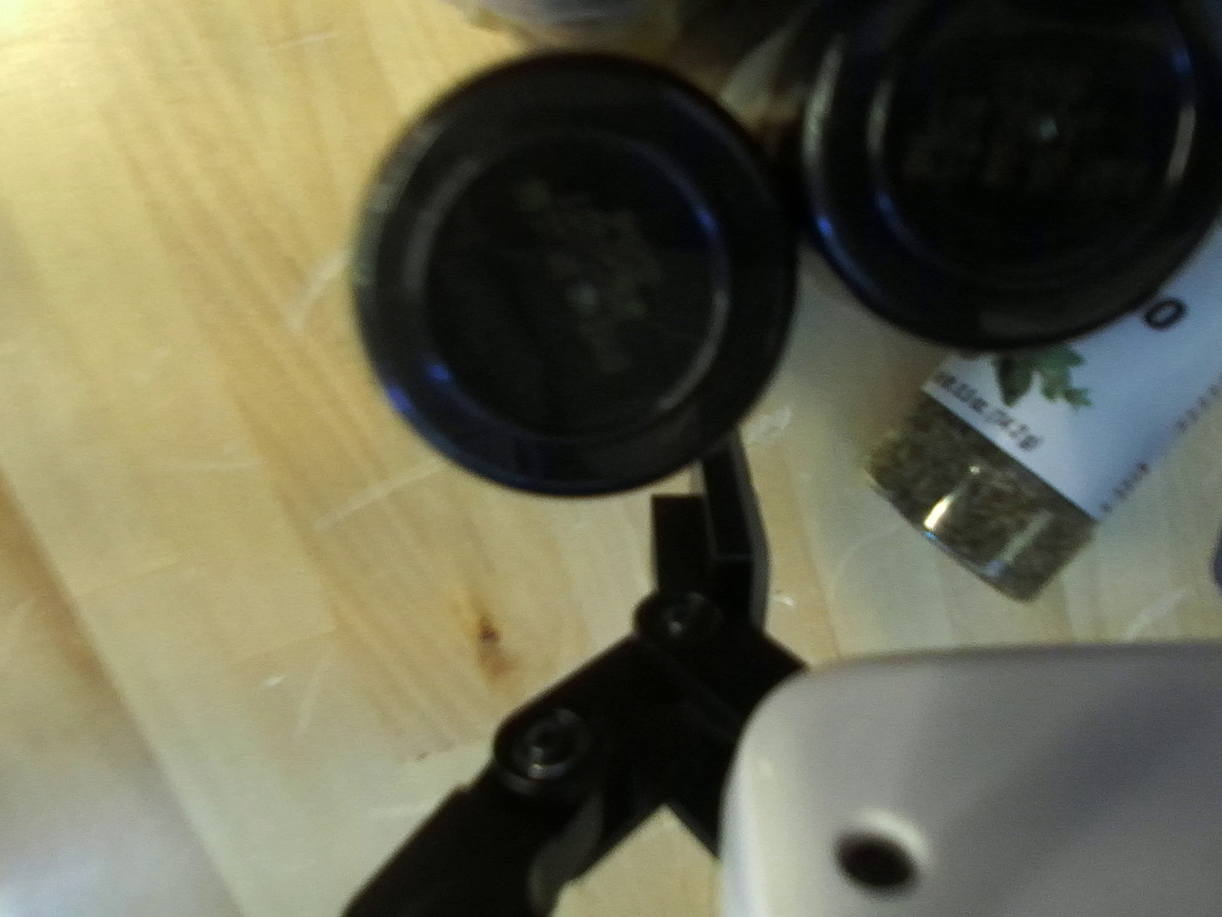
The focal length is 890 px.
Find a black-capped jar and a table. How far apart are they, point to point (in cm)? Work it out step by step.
Black-capped jar: pixel (580, 273), depth ≈ 8.7 cm
Table: pixel (222, 560), depth ≈ 21.2 cm
Gap in the image plane ≈ 10.2 cm
Depth gap = 21.2 - 8.7 = 12.5 cm
Distance = sqrt(gap in the image plane^2 + depth gap^2) = sqrt(10.2^2 + 12.5^2) = 16.1 cm
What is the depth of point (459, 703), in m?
0.224
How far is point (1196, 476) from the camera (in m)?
0.214
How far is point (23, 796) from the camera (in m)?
0.227
